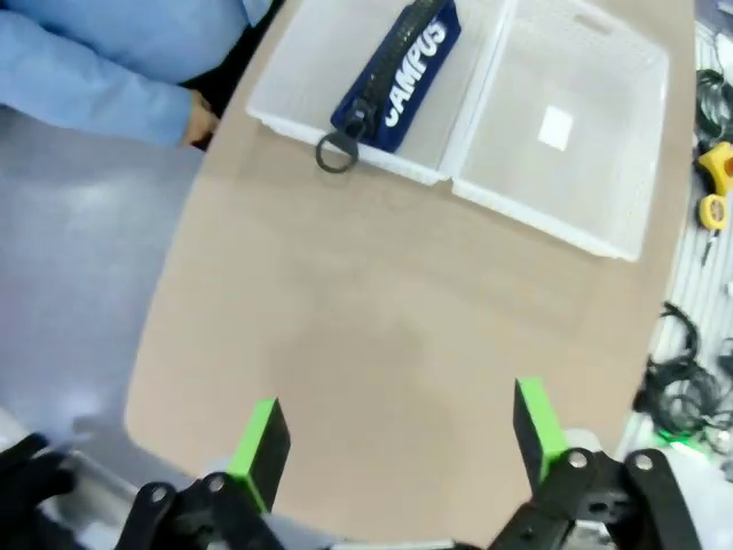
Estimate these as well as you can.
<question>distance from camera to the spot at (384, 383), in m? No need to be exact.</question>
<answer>0.45 m or so.</answer>
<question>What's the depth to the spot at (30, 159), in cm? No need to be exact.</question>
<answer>About 143 cm.</answer>
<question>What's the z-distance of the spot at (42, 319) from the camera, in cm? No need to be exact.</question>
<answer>The camera is 141 cm from the spot at (42, 319).</answer>
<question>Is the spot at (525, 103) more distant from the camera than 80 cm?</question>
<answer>nope</answer>
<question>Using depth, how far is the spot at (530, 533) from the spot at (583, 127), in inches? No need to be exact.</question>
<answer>Around 20 in.</answer>
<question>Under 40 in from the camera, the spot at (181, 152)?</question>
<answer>nope</answer>
